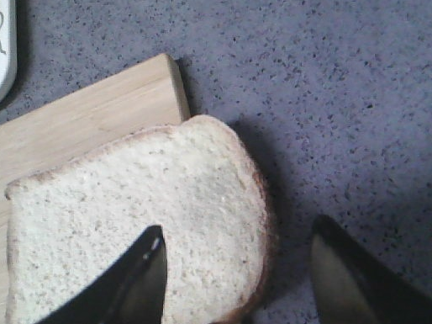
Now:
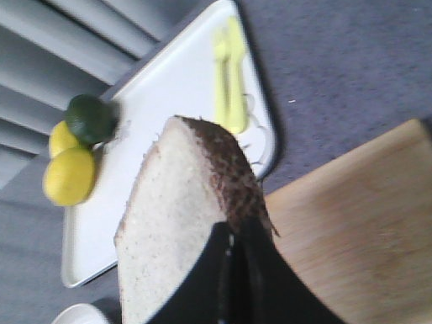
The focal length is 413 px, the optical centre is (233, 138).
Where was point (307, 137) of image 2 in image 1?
[55, 69]
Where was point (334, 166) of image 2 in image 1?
[69, 100]
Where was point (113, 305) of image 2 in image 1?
out of view
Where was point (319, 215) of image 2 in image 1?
[37, 159]
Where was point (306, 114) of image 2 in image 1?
[61, 42]
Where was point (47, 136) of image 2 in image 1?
out of view
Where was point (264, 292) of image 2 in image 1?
on the gripper
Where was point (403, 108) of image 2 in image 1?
[161, 45]
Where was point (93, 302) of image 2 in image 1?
out of view
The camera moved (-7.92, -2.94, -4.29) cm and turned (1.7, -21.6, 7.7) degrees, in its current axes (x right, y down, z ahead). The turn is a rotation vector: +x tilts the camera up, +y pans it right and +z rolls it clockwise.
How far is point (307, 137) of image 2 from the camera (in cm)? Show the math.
Same point in image 1: (55, 69)
Lens distortion: small
Without the rotation = (55, 69) rotated by (-1.7, 21.6, -7.7) degrees = (215, 99)
Parallax in x = 215 - 307 = -92 px
Pixels from centre = 215 - 233 = -18 px
Depth = (focal length × move right - pixels from centre × move ahead) / parallax = (413 × (-7.92) - (-18) × (-4.29)) / (-92) = (-3270.96 - 77.22) / (-92) = -3348.18 / (-92) = 36.4 cm
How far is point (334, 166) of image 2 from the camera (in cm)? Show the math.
Same point in image 1: (69, 100)
Lens distortion: small
Without the rotation = (69, 100) rotated by (-1.7, 21.6, -7.7) degrees = (230, 125)
Parallax in x = 230 - 334 = -104 px
Pixels from centre = 230 - 233 = -3 px
Depth = (focal length × move right - pixels from centre × move ahead) / parallax = (413 × (-7.92) - (-3) × (-4.29)) / (-104) = (-3270.96 - 12.87) / (-104) = -3283.83 / (-104) = 31.6 cm
